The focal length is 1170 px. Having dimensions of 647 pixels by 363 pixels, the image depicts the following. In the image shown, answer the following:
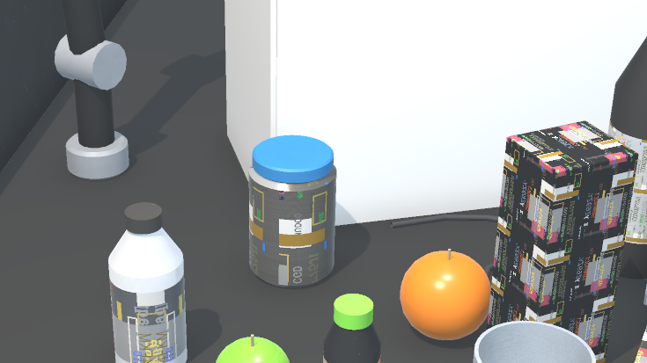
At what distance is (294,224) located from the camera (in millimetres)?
1084

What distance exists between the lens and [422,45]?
1.159 metres

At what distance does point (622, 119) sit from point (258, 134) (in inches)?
14.68

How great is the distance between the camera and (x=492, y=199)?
1.267 m

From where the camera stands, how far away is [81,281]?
3.688ft

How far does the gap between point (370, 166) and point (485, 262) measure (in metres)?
0.153

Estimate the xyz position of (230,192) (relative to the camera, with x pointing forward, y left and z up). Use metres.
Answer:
(1.290, 0.102, -0.012)

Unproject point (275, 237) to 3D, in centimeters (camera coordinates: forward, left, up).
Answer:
(109.3, 4.4, -5.2)

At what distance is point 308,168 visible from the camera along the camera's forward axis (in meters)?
1.066

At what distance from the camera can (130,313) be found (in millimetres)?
962

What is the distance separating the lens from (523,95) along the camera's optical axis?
1216mm

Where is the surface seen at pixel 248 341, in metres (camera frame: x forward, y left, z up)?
(0.945, 0.060, -0.129)

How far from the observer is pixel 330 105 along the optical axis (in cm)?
116.3

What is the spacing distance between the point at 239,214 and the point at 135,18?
2.059 ft

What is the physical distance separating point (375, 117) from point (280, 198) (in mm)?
164

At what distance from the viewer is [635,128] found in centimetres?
108.2

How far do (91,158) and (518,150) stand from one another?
21.41 inches
